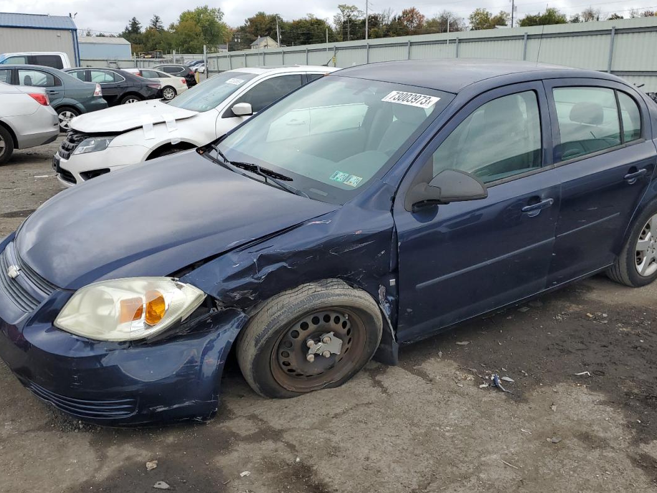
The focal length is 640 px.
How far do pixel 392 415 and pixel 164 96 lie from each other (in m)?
22.6

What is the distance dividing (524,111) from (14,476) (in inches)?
124

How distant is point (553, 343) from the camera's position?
3.95 metres

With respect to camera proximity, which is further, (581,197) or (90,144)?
(90,144)

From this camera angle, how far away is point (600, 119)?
13.6 ft

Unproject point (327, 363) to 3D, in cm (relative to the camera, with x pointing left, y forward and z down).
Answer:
(0, 323, 59)

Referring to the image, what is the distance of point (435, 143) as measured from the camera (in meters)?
3.32

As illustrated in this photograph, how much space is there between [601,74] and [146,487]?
3.78 meters

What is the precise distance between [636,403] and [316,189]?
1993 mm

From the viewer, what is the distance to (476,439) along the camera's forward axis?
2935 mm

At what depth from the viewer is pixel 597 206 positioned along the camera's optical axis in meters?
4.02

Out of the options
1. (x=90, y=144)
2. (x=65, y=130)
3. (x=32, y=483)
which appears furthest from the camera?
(x=65, y=130)

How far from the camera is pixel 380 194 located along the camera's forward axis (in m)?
3.19

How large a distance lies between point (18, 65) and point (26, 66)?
15 cm

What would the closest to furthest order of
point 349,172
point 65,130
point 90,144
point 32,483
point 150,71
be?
point 32,483
point 349,172
point 90,144
point 65,130
point 150,71

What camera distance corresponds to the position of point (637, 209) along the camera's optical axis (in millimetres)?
4362

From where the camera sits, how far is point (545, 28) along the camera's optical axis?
17.7 metres

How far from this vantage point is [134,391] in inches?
106

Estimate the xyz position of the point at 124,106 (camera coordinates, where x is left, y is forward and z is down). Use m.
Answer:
(2.42, 7.75, -1.66)

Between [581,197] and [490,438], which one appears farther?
[581,197]

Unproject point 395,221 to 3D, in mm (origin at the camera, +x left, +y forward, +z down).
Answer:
(-329, 3161, -121)

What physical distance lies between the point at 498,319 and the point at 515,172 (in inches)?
43.2
